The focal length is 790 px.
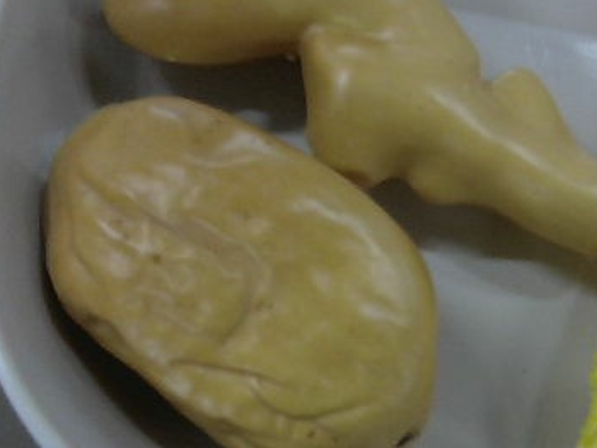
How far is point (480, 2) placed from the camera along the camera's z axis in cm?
20.4

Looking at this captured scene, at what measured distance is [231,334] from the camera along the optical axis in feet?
0.448

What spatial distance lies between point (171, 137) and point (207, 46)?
40 mm

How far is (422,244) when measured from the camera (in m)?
0.195

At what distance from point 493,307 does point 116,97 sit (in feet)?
0.351

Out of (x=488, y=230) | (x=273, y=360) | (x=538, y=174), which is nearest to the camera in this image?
(x=273, y=360)

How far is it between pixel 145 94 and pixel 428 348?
0.103 metres

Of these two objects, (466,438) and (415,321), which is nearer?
(415,321)

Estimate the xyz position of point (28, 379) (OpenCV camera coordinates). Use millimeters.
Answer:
(-43, 25, 132)

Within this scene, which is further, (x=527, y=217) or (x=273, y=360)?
(x=527, y=217)

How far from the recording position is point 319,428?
137 millimetres

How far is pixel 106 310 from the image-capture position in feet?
0.455

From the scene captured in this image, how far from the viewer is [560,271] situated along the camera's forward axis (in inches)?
7.59

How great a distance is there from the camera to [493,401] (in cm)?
18.7

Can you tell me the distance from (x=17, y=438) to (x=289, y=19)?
114 mm

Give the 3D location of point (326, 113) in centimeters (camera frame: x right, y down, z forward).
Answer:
(0.6, -2.4, 17.3)

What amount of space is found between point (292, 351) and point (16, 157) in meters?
0.076

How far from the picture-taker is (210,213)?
141 mm

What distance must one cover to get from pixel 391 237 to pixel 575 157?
5.8 centimetres

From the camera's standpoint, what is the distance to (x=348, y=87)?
171mm

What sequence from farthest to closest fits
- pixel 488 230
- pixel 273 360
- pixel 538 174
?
1. pixel 488 230
2. pixel 538 174
3. pixel 273 360

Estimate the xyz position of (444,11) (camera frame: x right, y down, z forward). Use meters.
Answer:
(0.033, -0.048, 0.179)

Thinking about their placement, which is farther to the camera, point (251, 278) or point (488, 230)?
point (488, 230)
